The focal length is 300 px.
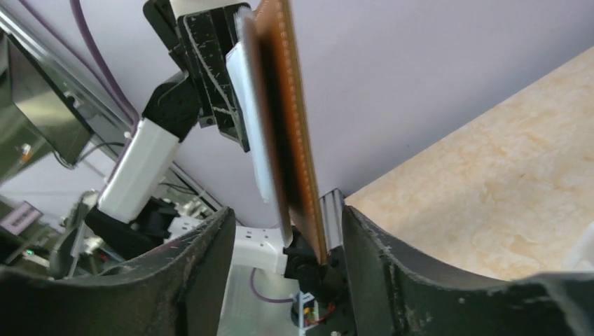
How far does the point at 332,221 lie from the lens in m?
0.731

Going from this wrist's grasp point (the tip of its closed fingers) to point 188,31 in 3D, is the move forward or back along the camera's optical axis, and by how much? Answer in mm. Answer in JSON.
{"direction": "forward", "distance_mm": 88}

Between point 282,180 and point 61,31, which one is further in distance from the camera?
point 61,31

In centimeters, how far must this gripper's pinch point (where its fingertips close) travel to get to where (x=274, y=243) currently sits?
35.3

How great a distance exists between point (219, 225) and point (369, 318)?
0.061 m

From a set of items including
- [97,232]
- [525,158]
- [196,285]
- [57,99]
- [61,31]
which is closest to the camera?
[196,285]

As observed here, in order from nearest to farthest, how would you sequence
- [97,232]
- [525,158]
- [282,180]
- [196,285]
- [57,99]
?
1. [196,285]
2. [282,180]
3. [97,232]
4. [525,158]
5. [57,99]

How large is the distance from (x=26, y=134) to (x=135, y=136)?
3.600 metres

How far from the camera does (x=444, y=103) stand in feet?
2.290

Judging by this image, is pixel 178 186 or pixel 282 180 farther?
pixel 178 186

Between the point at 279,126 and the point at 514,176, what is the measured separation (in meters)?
0.524

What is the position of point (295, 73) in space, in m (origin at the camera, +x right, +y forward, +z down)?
(-0.001, 0.100, -0.032)

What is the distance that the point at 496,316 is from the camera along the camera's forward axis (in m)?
0.042

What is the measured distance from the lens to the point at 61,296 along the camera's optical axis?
41 mm

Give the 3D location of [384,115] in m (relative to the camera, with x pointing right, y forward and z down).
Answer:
(0.206, 0.717, -0.130)

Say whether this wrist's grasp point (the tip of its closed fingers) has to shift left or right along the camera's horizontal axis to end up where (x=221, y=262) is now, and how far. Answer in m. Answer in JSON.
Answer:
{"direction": "left", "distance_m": 0.025}

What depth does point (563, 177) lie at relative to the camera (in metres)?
0.441

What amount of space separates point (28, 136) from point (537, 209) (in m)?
3.981

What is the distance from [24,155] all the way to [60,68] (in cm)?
320.4

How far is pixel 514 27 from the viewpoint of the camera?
61.5 cm

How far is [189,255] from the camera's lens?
0.086 m

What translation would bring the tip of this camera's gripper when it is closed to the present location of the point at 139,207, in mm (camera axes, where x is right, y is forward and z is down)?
(-224, 286, 34)

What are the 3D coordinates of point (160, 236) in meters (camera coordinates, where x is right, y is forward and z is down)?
(-0.210, 0.465, 0.102)

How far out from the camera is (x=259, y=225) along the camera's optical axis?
886mm

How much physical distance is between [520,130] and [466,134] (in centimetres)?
10.0

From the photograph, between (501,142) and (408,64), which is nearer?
(501,142)

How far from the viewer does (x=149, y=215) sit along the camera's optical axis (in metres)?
0.460
